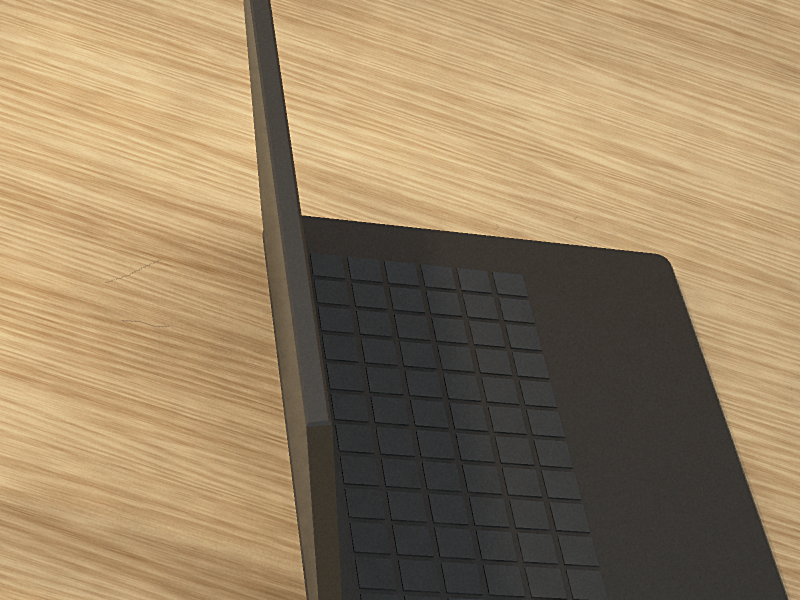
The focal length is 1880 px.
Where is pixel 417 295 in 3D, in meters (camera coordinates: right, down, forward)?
(0.009, -0.002, 0.921)

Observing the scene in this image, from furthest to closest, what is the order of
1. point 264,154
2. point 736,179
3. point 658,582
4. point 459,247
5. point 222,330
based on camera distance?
point 736,179 > point 459,247 > point 222,330 > point 658,582 > point 264,154

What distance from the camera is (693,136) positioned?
43.69 inches

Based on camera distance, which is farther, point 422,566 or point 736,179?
point 736,179

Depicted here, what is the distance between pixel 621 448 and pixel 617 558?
0.069 meters

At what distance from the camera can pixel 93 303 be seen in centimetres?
87.7

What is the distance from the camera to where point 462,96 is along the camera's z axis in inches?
42.45

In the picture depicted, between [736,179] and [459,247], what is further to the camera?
[736,179]

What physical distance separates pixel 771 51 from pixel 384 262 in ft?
1.287

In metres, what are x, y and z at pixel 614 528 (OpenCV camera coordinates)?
(0.096, 0.102, 0.841)

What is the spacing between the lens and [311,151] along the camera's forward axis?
1004 millimetres

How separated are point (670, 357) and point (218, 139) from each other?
0.863 feet

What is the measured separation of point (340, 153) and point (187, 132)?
0.083 meters

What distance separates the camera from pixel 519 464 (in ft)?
2.804

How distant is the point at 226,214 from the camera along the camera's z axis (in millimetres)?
949

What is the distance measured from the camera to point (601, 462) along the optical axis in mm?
870

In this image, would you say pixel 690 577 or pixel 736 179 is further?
pixel 736 179

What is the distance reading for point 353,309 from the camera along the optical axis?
0.903 m

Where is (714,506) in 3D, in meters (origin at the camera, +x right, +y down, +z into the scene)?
(0.146, 0.096, 0.868)

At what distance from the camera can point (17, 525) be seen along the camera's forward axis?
771 millimetres

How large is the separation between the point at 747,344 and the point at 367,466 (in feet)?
0.830

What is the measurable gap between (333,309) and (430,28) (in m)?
0.284

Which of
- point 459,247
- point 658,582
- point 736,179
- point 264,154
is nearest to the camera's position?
point 264,154
